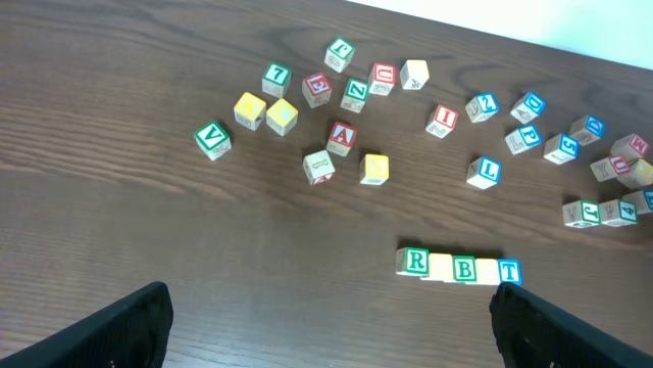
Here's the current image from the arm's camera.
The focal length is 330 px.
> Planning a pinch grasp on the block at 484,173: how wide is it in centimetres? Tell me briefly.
The width across the block at 484,173 works out to 4.0 centimeters.
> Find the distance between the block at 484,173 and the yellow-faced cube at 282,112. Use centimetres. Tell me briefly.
As the crow flies, the block at 484,173 to the yellow-faced cube at 282,112 is 27.7 centimeters.
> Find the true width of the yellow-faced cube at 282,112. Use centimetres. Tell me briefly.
Side to side, the width of the yellow-faced cube at 282,112 is about 3.5 centimeters.
